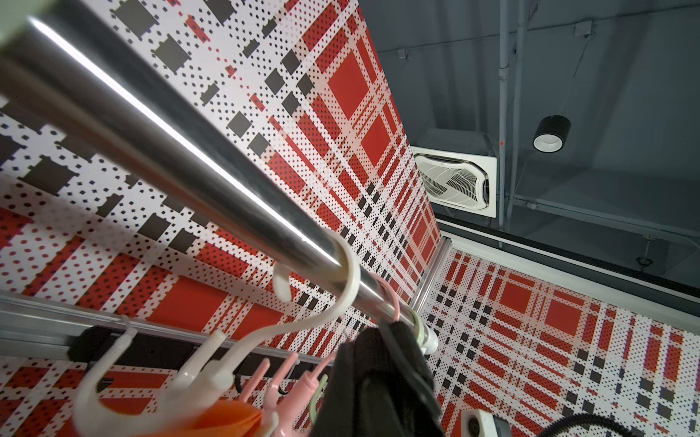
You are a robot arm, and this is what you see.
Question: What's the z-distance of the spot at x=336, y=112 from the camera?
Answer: 384 mm from the camera.

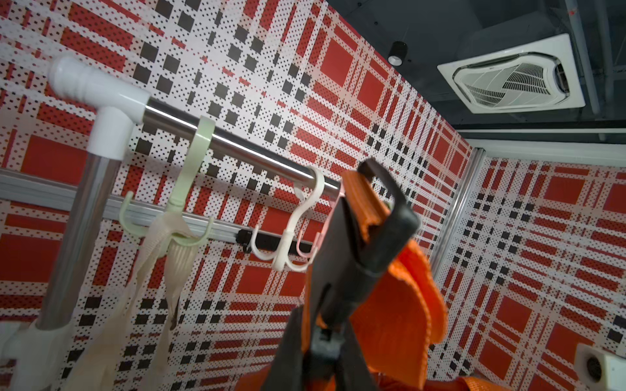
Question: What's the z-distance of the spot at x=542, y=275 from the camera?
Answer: 633 mm from the camera.

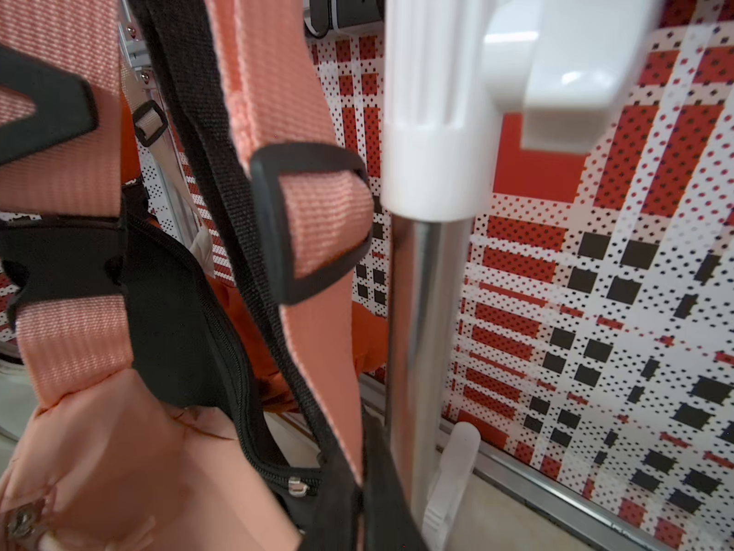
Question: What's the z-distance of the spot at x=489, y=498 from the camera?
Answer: 361 mm from the camera.

